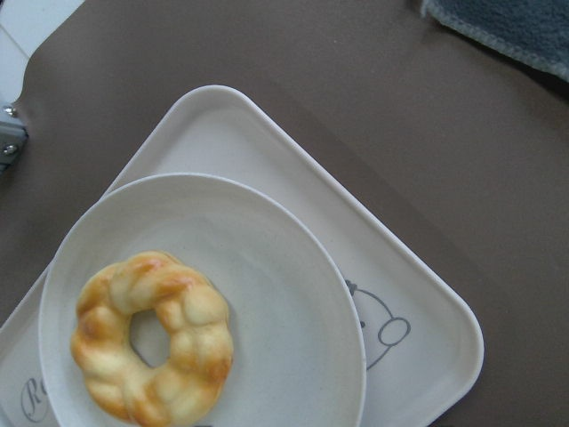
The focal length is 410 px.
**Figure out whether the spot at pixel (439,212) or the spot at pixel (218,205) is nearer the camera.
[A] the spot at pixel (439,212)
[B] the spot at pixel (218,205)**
[A] the spot at pixel (439,212)

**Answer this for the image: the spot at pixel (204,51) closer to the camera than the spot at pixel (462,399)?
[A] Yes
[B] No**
[B] No

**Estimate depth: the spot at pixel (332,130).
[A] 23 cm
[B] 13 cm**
[A] 23 cm

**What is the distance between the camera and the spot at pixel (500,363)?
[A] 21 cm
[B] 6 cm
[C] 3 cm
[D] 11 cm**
[A] 21 cm

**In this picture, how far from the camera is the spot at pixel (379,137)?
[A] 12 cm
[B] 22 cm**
[B] 22 cm

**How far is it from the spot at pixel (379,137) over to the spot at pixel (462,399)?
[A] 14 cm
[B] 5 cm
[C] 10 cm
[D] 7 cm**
[A] 14 cm

